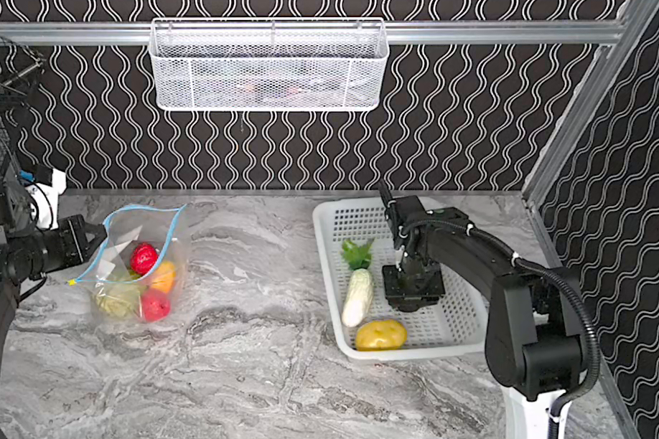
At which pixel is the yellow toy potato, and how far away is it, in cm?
(375, 336), 93.5 cm
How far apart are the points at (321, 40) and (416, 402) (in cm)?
65.0
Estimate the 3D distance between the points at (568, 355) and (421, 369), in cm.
38.7
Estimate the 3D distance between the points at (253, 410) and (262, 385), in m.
0.048
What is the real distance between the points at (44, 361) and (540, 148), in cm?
111.2
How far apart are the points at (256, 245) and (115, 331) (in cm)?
34.0
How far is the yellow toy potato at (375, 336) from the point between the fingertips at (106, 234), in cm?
48.5
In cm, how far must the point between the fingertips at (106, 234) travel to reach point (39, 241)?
13.3
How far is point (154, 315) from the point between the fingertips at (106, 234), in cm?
21.0
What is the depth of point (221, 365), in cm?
96.4
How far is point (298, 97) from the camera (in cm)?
91.8
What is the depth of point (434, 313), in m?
1.028
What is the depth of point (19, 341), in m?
0.995
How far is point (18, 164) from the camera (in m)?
1.197
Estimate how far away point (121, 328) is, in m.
1.010
